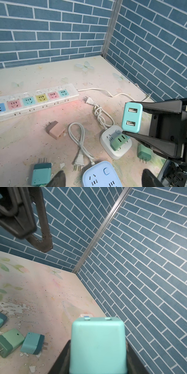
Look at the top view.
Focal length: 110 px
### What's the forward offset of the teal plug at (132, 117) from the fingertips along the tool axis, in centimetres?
Counting only the direction the gripper points, the teal plug at (132, 117) is ahead of the jaw tips by 8.0 cm.

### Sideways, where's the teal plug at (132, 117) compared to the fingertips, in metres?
The horizontal offset in the image from the tool tip to the teal plug at (132, 117) is 0.042 m to the right.

